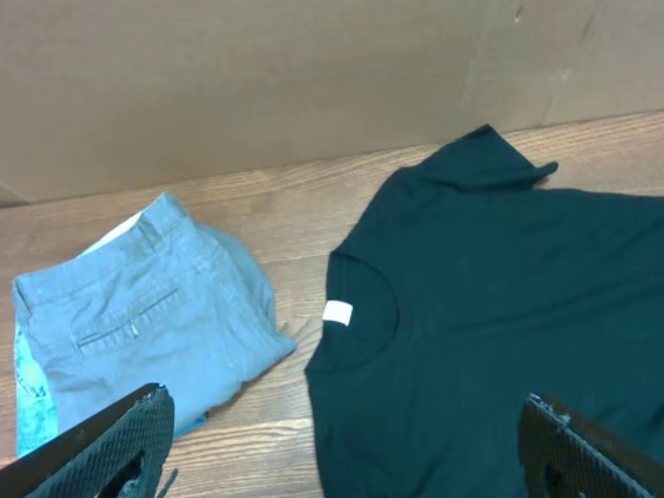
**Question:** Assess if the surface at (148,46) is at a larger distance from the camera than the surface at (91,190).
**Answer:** no

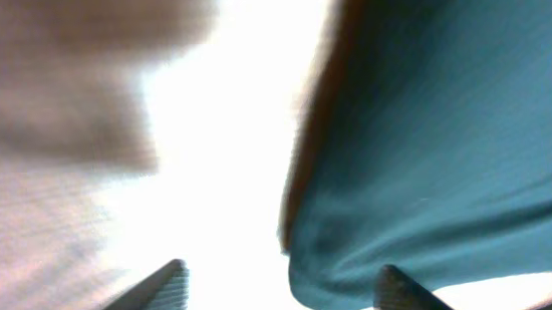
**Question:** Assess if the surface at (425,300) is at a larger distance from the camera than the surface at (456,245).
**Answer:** no

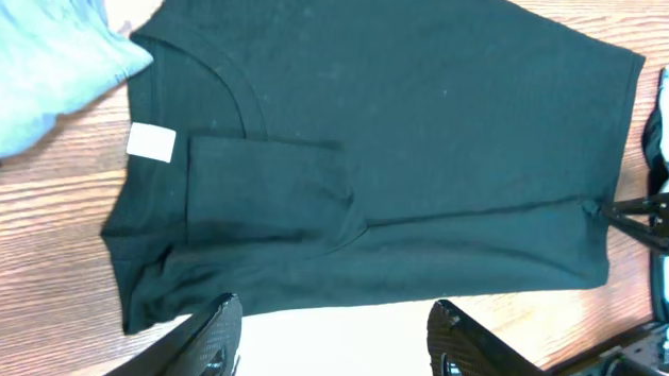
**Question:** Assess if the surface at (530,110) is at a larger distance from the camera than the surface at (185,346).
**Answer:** yes

